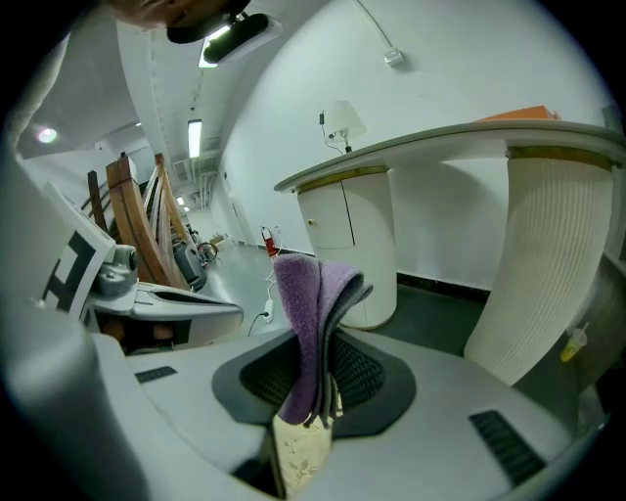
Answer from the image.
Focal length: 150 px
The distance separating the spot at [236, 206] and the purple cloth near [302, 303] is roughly 352.8 centimetres.
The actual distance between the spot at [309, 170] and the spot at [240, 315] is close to 39.2 centimetres.
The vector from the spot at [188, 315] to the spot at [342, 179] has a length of 47.7 centimetres.
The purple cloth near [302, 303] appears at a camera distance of 9.3 centimetres.
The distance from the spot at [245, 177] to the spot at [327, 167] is 227.2 centimetres.
